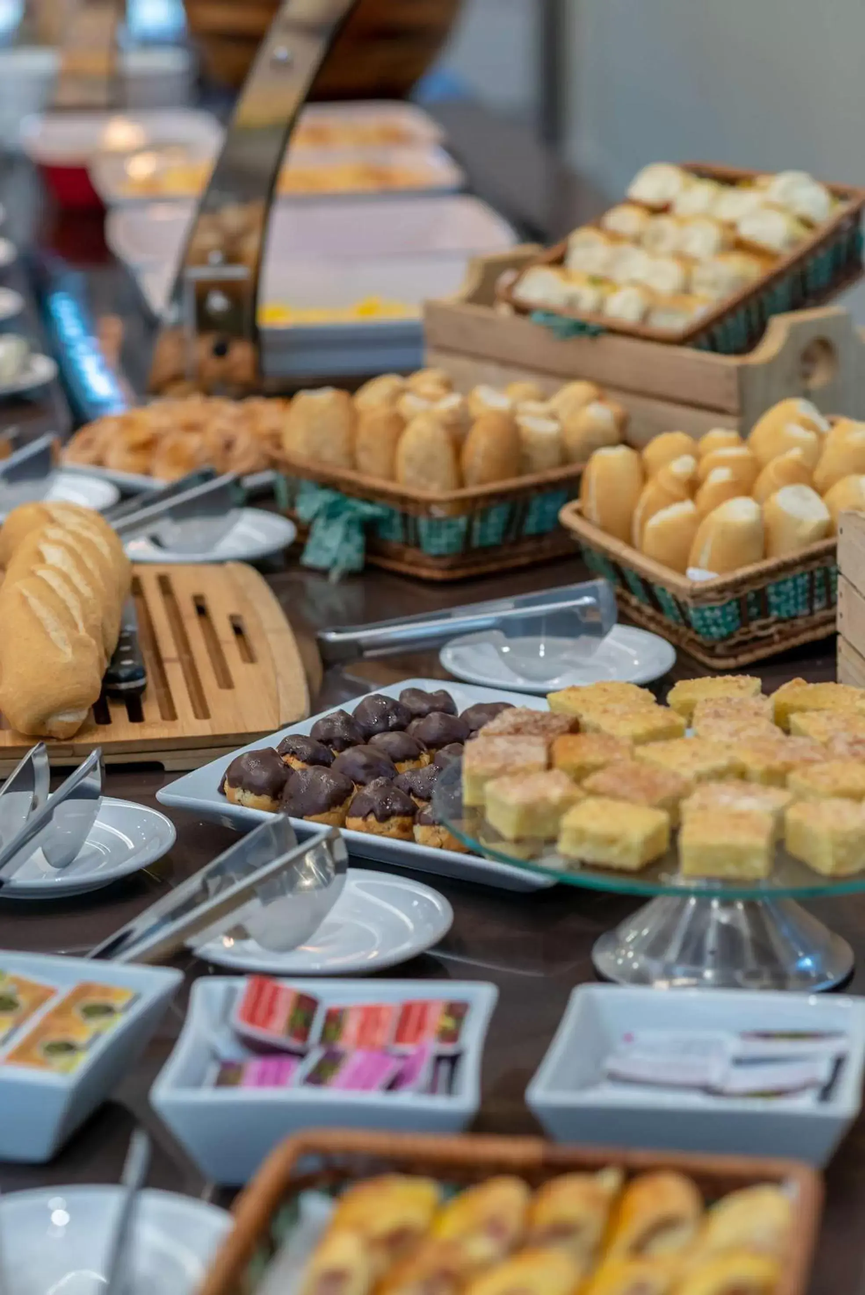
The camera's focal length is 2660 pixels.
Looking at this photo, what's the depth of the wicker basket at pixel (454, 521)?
7.0 ft
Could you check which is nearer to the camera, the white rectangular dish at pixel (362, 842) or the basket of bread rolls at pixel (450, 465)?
The white rectangular dish
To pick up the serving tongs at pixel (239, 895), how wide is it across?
0.2 ft
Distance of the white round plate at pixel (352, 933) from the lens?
5.0 ft
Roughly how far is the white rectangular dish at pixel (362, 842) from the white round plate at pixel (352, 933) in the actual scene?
0.3 ft
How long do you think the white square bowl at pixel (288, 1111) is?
0.5 ft
